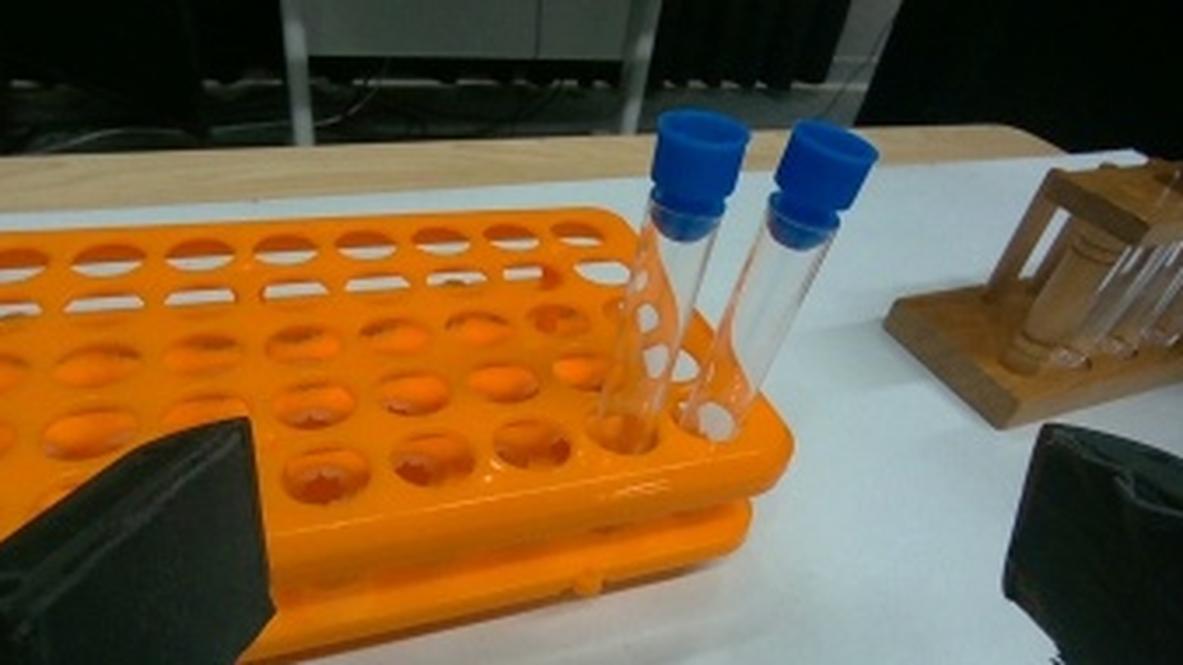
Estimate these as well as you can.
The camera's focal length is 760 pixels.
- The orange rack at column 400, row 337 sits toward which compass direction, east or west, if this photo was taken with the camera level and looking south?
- east
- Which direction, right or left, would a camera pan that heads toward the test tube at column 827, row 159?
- right
